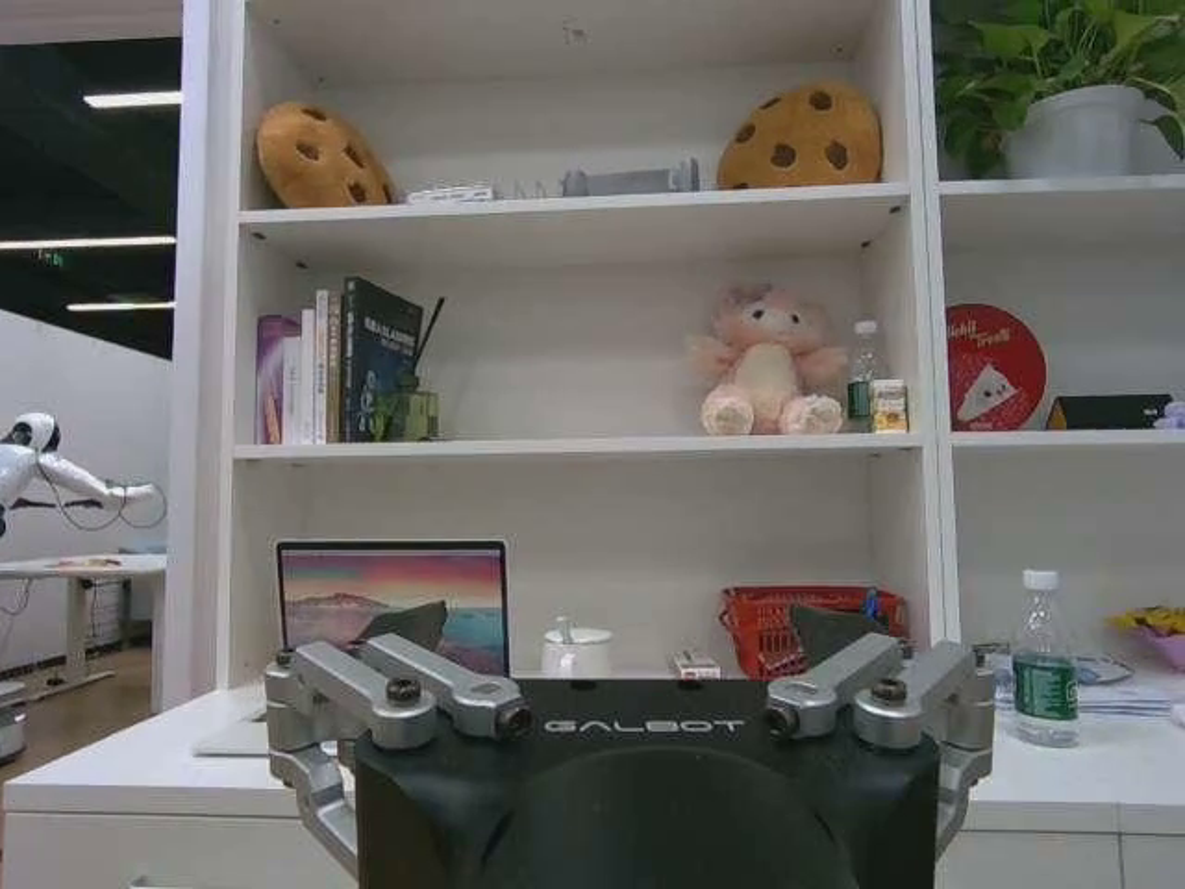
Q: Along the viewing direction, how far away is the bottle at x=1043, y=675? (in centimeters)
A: 74.3
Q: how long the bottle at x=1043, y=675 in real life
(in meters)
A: 0.178
